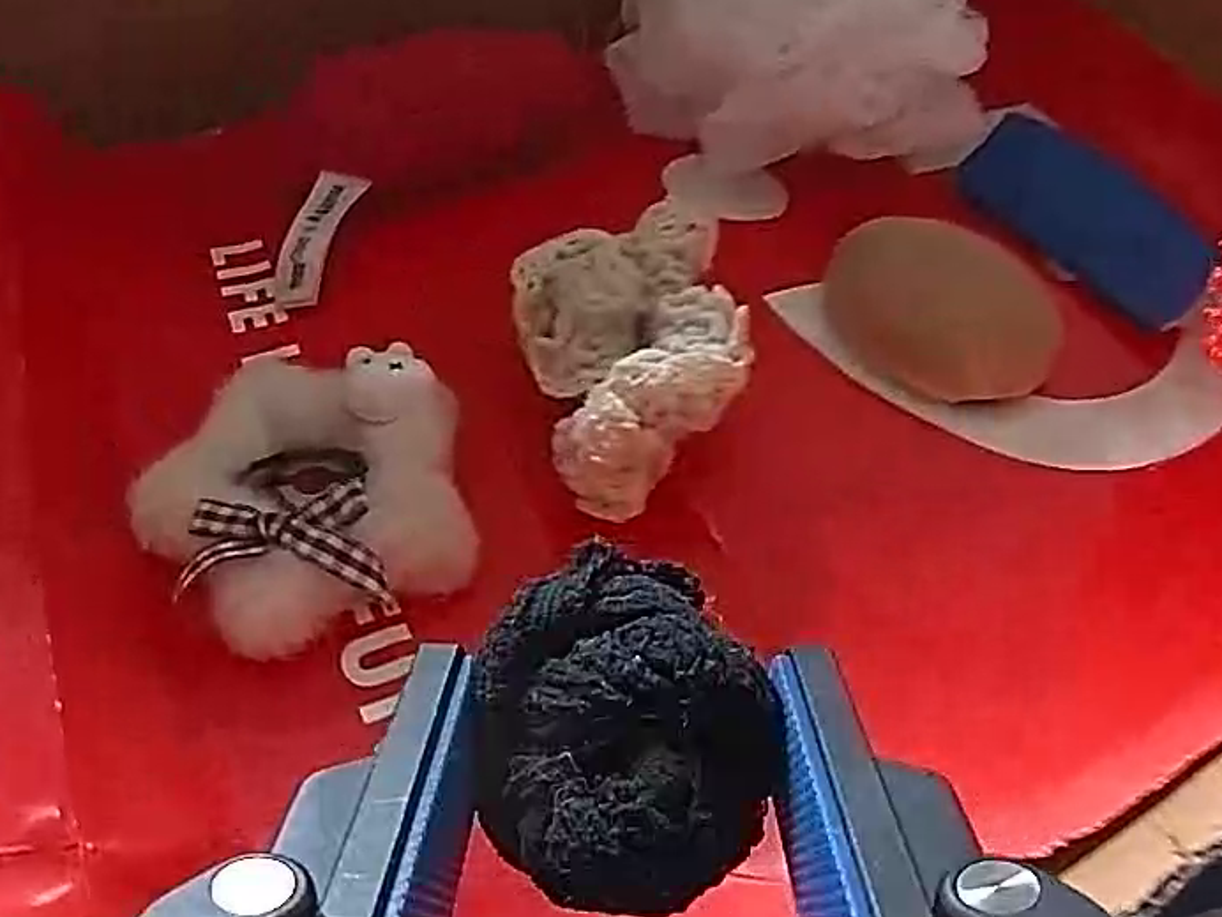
Compare the black knitted ball with the blue sponge @ [1033, 179]: which one is closer to the camera? Answer in JSON.
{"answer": "black knitted ball"}

Is the black knitted ball more than 5.2cm wide, edge to edge? Answer in JSON.
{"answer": false}

